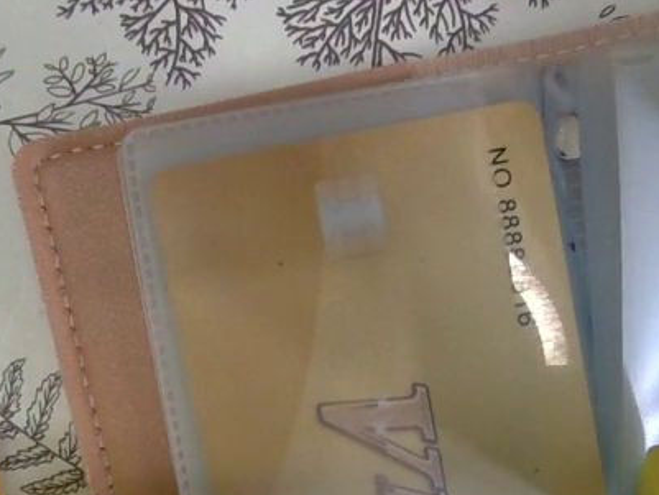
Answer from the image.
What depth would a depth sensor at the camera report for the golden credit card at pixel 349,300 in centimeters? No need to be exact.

around 9 cm

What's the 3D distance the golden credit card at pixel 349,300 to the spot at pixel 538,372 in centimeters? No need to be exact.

around 3 cm

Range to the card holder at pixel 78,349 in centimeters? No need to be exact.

around 10 cm

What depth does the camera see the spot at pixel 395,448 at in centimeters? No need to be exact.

around 9 cm

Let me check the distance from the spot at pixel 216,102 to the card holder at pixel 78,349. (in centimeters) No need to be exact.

around 4 cm

